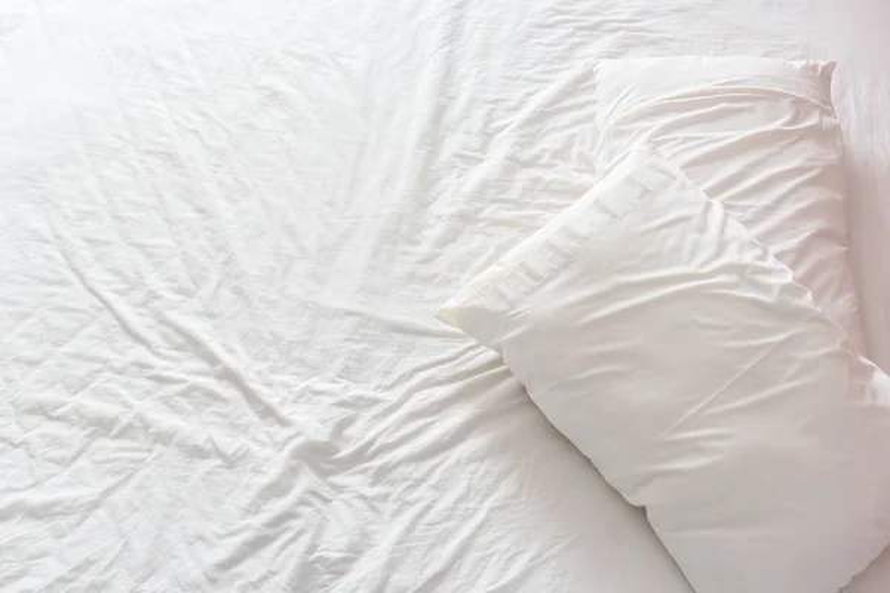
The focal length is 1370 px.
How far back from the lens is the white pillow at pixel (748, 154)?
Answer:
2.62 m.
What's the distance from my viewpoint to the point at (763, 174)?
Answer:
2.60 m.
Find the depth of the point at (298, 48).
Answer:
2.95 m.
